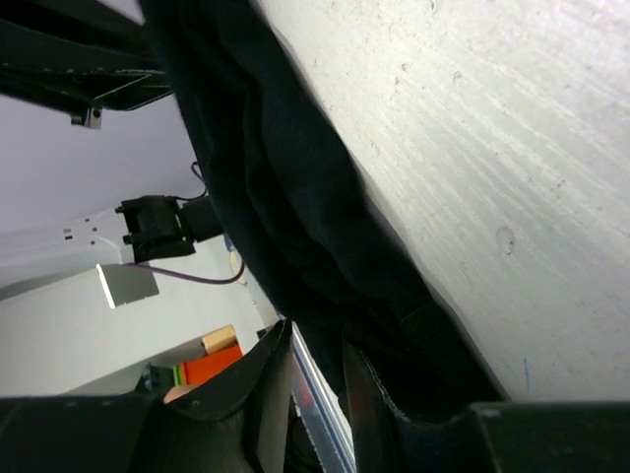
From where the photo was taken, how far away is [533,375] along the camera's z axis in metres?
0.072

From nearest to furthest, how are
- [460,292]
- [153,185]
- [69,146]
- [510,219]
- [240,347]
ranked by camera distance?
[510,219]
[460,292]
[69,146]
[153,185]
[240,347]

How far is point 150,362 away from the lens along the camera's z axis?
235.4cm

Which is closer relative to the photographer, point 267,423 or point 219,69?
point 267,423

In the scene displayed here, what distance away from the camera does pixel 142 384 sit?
230.2cm

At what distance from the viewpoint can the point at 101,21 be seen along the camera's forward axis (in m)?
0.208

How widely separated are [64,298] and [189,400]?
2.953 metres

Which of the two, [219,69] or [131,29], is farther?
[131,29]

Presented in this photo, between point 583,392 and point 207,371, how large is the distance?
248.1cm

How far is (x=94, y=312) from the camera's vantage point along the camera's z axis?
2.446 metres

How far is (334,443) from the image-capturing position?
0.426 metres

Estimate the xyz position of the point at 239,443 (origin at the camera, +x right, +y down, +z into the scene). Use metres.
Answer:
(-0.014, 0.033, 0.063)

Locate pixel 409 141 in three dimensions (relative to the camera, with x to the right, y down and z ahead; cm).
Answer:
(1.9, -2.2, 8.3)

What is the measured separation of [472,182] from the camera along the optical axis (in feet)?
0.225

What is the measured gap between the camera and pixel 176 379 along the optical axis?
90.40 inches

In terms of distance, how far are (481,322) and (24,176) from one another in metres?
0.863

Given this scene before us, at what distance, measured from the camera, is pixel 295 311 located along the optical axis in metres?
0.147

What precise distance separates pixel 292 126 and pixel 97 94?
169 millimetres

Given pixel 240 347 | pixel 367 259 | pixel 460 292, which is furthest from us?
pixel 240 347

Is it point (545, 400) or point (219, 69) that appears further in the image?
point (219, 69)

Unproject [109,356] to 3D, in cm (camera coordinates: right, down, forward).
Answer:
(-128.5, 68.3, 231.1)

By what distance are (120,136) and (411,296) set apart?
2.547ft

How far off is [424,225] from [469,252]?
1.5cm
